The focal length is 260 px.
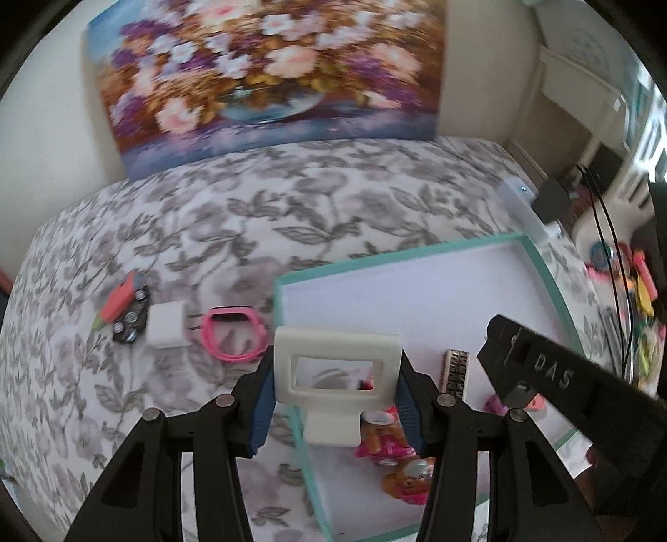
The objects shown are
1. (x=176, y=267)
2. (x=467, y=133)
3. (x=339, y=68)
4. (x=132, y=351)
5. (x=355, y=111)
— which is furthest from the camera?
(x=467, y=133)

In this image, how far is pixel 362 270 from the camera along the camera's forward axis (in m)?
0.229

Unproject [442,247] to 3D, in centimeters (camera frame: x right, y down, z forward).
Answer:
(10.5, -3.7, 22.8)

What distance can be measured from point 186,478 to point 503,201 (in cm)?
50.7

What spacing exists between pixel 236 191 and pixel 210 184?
0.053m

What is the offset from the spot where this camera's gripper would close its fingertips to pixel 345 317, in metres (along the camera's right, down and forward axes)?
(0.012, -0.008, 0.091)

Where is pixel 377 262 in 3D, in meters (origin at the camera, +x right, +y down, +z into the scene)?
(0.041, -0.022, 0.225)

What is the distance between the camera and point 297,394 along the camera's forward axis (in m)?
0.098

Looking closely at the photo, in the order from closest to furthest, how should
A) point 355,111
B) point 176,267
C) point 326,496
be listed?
point 326,496, point 176,267, point 355,111

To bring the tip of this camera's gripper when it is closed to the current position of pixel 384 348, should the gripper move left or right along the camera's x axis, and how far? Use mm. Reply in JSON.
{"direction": "right", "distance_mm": 20}

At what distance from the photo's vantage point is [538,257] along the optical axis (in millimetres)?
223

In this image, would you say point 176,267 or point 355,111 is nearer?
point 176,267

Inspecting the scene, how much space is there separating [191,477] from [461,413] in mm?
222

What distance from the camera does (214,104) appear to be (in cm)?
29.2

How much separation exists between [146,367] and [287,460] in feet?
0.539

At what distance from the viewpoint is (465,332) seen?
211 millimetres

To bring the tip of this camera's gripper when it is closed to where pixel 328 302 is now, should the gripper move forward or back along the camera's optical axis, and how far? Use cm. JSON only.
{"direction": "forward", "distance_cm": 9.7}

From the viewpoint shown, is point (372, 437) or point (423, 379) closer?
point (423, 379)

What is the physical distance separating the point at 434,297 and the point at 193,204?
1.058ft

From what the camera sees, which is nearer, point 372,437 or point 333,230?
point 372,437

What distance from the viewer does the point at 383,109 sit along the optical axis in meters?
0.332

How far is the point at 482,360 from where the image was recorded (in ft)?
0.506

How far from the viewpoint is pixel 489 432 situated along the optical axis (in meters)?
0.061

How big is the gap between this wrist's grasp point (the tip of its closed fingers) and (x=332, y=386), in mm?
58

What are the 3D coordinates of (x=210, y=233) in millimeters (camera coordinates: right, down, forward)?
(-145, -63, 276)

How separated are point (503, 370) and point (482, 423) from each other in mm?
84

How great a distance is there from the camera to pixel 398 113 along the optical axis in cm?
33.7
